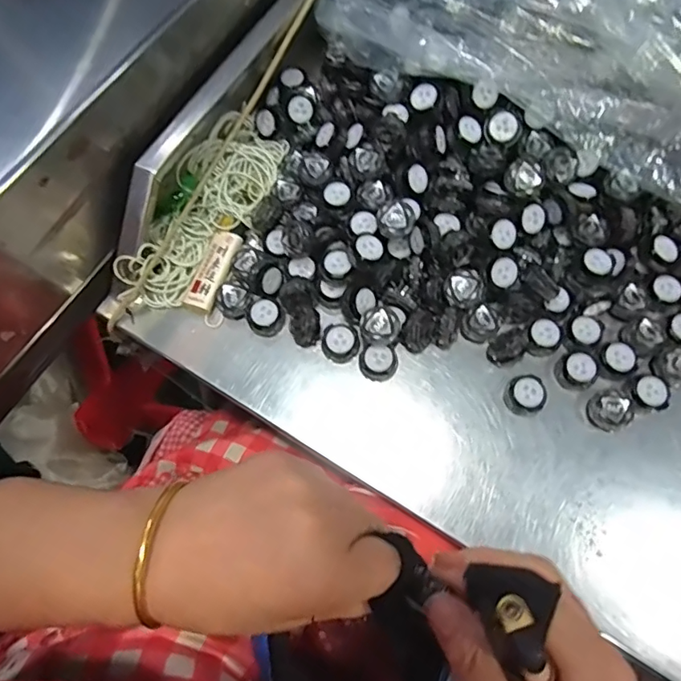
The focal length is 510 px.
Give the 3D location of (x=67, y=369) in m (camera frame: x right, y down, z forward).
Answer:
(-0.506, 0.053, 0.945)

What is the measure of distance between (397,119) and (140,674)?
0.388 m

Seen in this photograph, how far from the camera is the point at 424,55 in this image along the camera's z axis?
0.381 metres

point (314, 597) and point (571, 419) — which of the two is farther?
point (571, 419)

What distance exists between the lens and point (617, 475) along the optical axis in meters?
0.350

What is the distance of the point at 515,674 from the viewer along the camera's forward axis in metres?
0.206

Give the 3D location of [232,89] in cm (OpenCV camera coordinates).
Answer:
(-8.5, -19.8, 40.1)

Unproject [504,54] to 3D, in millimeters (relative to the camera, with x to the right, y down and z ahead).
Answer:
(117, -203, 362)

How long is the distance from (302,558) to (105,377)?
2.944 feet

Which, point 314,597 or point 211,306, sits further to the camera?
point 211,306

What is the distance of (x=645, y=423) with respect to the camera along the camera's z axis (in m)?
0.360

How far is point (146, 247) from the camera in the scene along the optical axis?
384 mm

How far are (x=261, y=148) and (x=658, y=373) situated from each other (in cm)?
34.8

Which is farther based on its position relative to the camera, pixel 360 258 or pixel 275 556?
pixel 360 258

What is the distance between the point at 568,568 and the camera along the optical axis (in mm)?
332

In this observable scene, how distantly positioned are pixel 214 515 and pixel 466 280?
241mm

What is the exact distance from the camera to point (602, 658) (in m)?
0.202

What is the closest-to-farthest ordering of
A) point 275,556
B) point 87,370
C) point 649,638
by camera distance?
point 275,556, point 649,638, point 87,370

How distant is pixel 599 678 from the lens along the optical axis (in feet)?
0.646

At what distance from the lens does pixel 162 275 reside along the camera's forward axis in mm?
396

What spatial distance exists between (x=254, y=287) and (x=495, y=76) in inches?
9.19

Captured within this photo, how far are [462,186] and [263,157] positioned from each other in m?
0.163

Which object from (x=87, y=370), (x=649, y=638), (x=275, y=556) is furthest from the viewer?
(x=87, y=370)
